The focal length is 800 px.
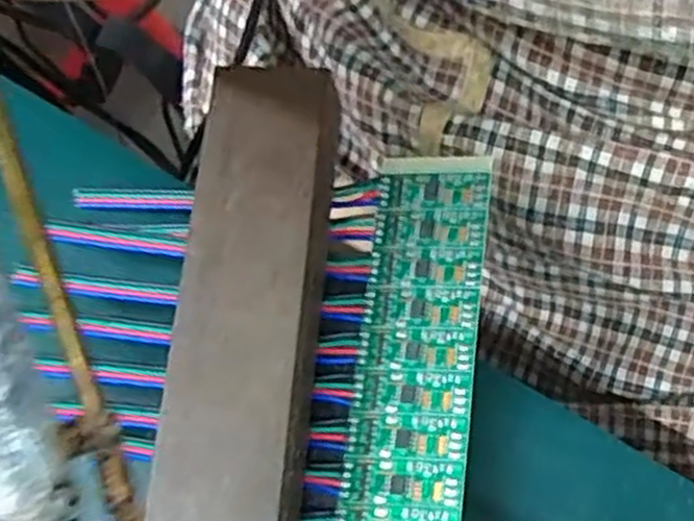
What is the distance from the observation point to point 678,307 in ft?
0.946

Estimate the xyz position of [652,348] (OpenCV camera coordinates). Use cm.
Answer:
(11.7, 3.3, 29.2)

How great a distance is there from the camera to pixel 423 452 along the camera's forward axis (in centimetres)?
20.2

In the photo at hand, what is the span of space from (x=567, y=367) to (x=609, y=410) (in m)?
0.028

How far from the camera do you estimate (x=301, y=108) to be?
0.230 meters

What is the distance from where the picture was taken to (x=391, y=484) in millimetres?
202

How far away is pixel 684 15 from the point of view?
7.76 inches

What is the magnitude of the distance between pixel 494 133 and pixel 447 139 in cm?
1.6

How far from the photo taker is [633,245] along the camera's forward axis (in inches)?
10.52

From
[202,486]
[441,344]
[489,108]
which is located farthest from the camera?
[489,108]

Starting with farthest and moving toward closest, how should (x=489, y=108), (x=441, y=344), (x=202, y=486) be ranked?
(x=489, y=108) > (x=441, y=344) > (x=202, y=486)

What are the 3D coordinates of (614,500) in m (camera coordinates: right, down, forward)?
(0.073, 0.066, 0.207)

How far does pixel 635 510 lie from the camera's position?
20.4 centimetres

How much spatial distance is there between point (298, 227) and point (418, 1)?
5.07 inches

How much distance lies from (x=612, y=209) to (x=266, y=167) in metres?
0.118

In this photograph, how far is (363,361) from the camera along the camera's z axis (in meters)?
0.219

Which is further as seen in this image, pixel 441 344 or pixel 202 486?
pixel 441 344

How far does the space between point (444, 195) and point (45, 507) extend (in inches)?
5.23

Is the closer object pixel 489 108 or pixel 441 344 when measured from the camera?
pixel 441 344

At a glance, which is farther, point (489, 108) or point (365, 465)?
point (489, 108)

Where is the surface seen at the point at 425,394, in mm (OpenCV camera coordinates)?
(21, 35, 209)

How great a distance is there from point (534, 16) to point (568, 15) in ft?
0.039

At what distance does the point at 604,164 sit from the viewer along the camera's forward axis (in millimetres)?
257
